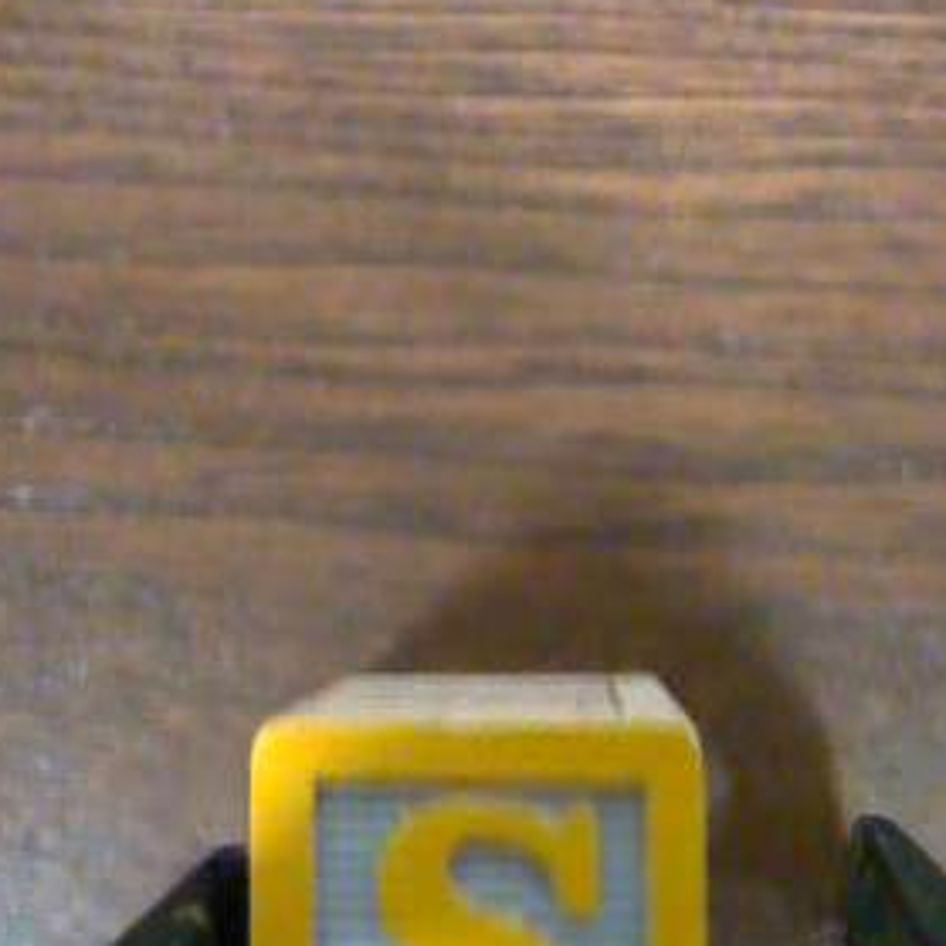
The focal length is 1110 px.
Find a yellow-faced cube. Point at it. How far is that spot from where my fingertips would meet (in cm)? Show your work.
Where the fingertips would meet: pixel (511, 903), depth: about 9.5 cm
Yellow-faced cube: pixel (473, 801), depth: about 7.1 cm
Forward = object depth - fingertip depth = 7.1 - 9.5 = -2.4 cm
Right of the fingertips: about -0.2 cm
Down from the fingertips: about -1.5 cm
Distance = sqrt(forward^2 + right^2 + down^2) = sqrt((-2.4)^2 + (-0.2)^2 + (-1.5)^2) = 2.8 cm
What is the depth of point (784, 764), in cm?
10.2
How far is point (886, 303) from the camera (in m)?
0.104
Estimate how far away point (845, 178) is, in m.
0.105
